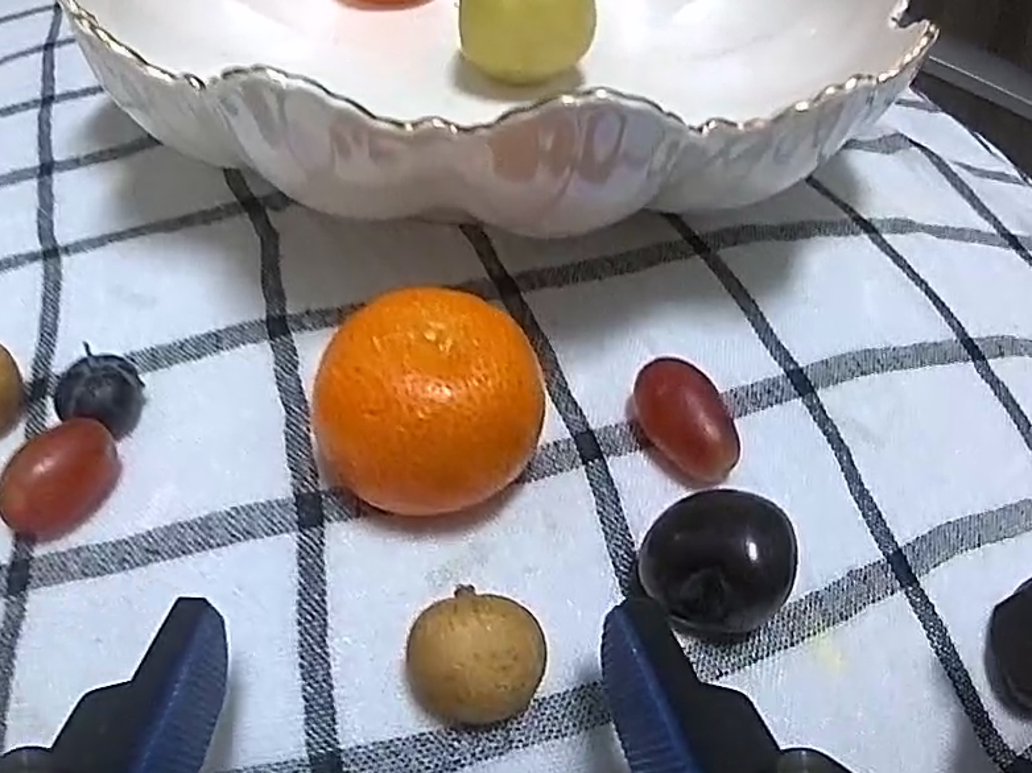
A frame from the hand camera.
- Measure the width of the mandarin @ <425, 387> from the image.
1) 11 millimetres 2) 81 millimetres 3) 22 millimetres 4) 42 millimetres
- 4
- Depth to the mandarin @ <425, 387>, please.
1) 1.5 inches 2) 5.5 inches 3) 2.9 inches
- 2
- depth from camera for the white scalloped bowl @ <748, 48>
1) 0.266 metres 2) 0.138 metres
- 1
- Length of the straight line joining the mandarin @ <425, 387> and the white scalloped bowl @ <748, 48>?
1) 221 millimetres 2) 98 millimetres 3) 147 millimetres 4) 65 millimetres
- 1
